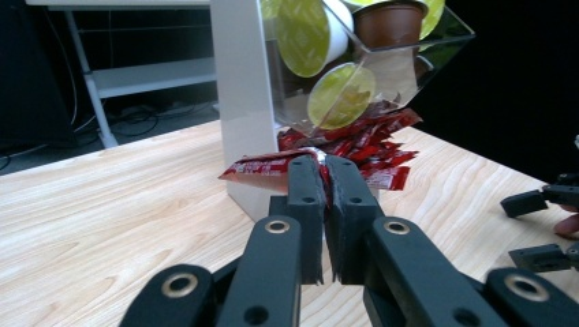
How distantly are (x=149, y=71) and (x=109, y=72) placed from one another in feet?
0.648

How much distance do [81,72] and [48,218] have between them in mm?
1602

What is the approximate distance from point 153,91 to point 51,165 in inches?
72.75

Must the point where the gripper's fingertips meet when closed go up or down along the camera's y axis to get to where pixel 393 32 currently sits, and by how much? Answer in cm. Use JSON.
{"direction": "up", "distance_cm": 9.0}

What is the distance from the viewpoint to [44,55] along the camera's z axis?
1193mm

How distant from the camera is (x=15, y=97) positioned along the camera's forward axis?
4.155 ft

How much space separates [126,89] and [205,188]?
147.3 centimetres

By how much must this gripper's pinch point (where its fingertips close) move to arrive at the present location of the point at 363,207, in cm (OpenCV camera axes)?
(1.0, 0.4, -3.6)

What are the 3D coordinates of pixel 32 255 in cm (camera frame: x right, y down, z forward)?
(-23.9, 8.5, 27.3)

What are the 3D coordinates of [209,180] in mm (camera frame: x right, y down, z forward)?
(-103, 22, 382)

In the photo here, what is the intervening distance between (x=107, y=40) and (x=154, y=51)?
26.8cm

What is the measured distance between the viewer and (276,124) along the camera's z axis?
0.785ft

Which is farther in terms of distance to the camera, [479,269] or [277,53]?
[479,269]

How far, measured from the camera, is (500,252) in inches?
12.05

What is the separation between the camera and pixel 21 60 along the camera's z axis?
118.6 cm

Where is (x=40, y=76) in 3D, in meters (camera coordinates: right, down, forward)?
(-1.039, -0.363, 1.224)

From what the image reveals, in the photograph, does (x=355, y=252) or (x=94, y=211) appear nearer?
(x=355, y=252)

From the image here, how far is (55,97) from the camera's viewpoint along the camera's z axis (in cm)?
127.2

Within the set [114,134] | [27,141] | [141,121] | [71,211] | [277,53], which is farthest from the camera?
[141,121]

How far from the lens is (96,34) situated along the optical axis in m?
1.582

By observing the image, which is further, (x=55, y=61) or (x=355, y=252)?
(x=55, y=61)

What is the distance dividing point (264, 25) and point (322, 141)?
3.80 inches

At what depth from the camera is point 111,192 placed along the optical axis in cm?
35.2

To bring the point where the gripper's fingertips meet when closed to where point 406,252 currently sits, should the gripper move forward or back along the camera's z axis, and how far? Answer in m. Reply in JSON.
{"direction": "back", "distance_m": 0.051}

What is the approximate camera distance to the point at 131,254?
0.281m

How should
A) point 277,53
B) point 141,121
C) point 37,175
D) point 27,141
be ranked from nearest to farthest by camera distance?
point 277,53, point 37,175, point 27,141, point 141,121

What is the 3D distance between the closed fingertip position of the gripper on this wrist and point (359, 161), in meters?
0.148
